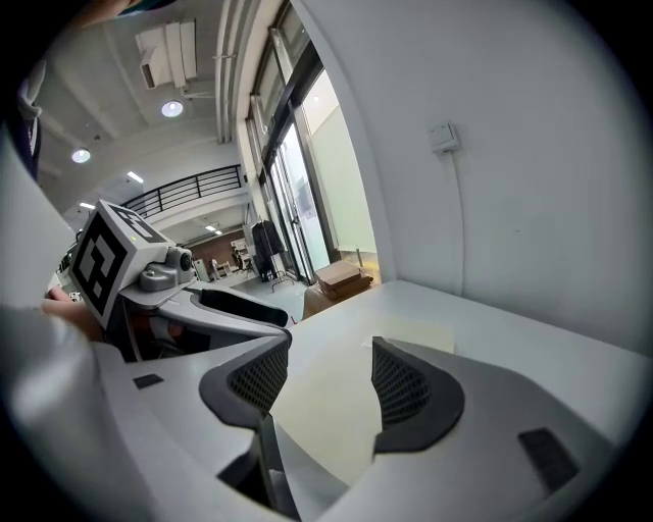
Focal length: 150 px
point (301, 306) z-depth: 2212 mm.
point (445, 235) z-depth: 443 mm.
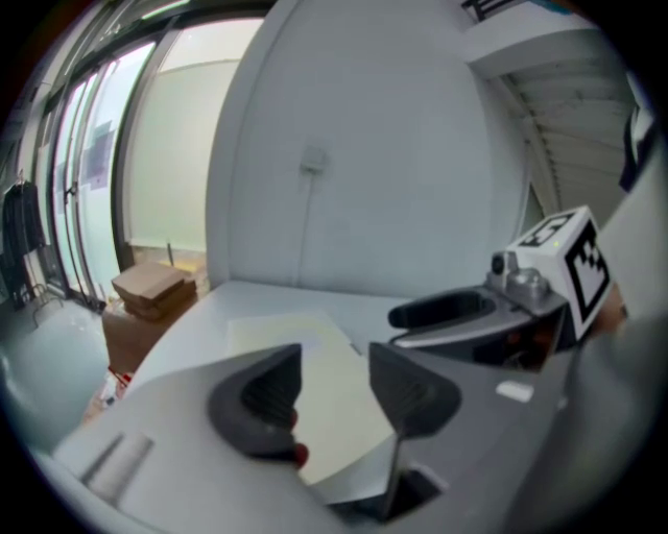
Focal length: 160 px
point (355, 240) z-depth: 657 mm.
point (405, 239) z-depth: 708 mm.
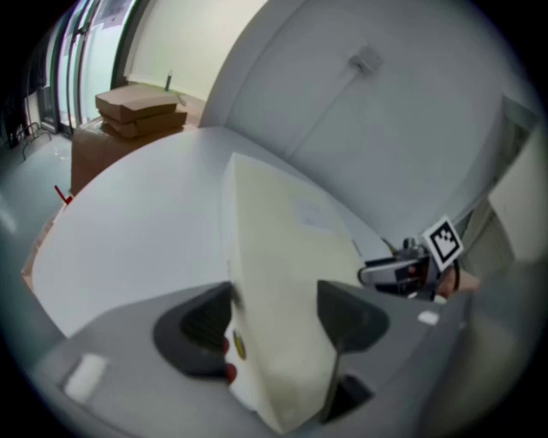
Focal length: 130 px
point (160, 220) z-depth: 126 mm.
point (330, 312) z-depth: 68 mm.
